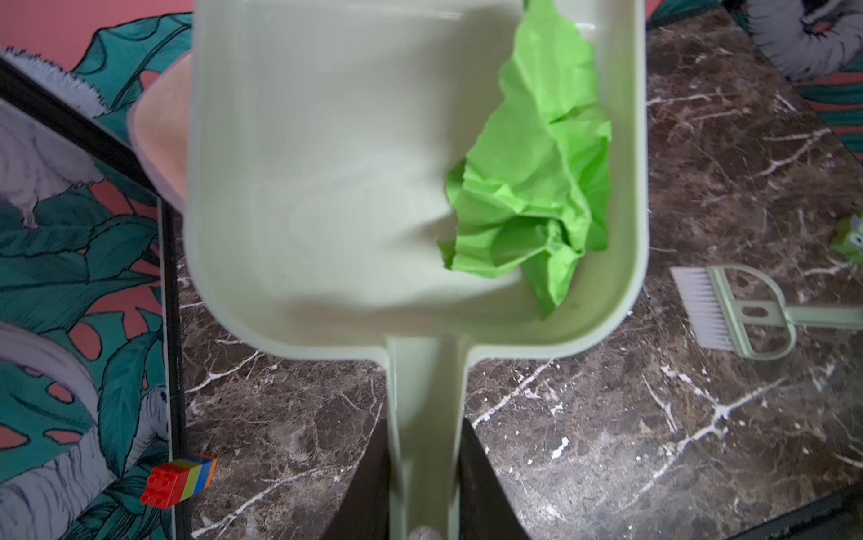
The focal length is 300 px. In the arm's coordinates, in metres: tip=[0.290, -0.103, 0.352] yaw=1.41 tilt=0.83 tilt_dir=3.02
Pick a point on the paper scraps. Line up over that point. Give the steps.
Paper scraps: pixel (537, 178)
Spot straight below the gripper: (420, 436)
Offset right in the image: about 0.038 m
Offset up in the image: about 0.071 m
Image right, in the arm's axes = (cos(yaw), sin(yaw)) = (cos(1.41), sin(1.41)) = (0.160, 0.987)
Image up, in the arm's axes = (-sin(yaw), cos(yaw)) = (-0.987, 0.160)
Move = offset right * image right + offset up * image up = 0.038 * (0.160, 0.987) + 0.071 * (-0.987, 0.160) = (-0.064, 0.049) m
Target = tip + move = (0.290, -0.103) + (-0.064, 0.049) = (0.226, -0.054) m
Distance to move = sqrt((-0.064)^2 + 0.049^2) = 0.081 m
Already lined up (within 0.02 m)? 0.081 >= 0.02, so no
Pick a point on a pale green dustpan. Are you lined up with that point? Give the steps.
Pale green dustpan: pixel (327, 187)
Spot straight below the gripper: (420, 436)
Offset right in the image: about -0.031 m
Offset up in the image: about 0.074 m
Image right, in the arm's axes = (cos(yaw), sin(yaw)) = (cos(1.41), sin(1.41)) = (0.160, 0.987)
Image up, in the arm's axes = (-sin(yaw), cos(yaw)) = (-0.987, 0.160)
Move = offset right * image right + offset up * image up = -0.031 * (0.160, 0.987) + 0.074 * (-0.987, 0.160) = (-0.078, -0.019) m
Target = tip + move = (0.290, -0.103) + (-0.078, -0.019) = (0.212, -0.122) m
Distance to move = sqrt((-0.078)^2 + (-0.019)^2) = 0.080 m
Lined up (within 0.02 m)? 0.080 >= 0.02, so no
